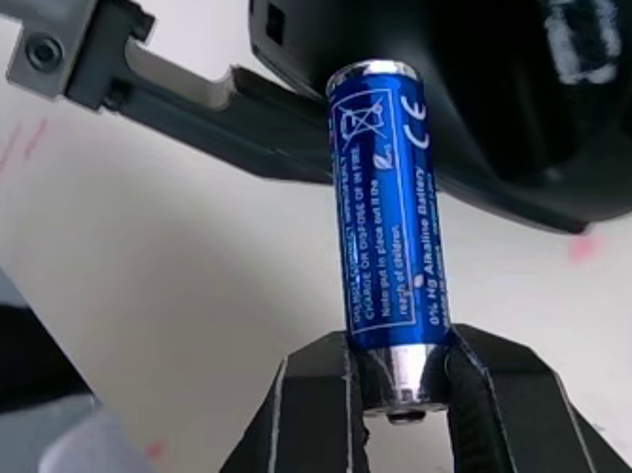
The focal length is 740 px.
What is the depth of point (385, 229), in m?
0.098
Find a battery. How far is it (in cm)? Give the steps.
Location: (386, 220)
Opposite edges: (369, 61), (408, 418)
Size in the image = sqrt((408 - 369)**2 + (418 - 61)**2) = 359 px
True size ~ 5.0 cm
Distance = focal length * true size / size in the image = 740 * 5.0 / 359 = 10.3 cm
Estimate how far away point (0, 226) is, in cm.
26.3
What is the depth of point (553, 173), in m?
0.134
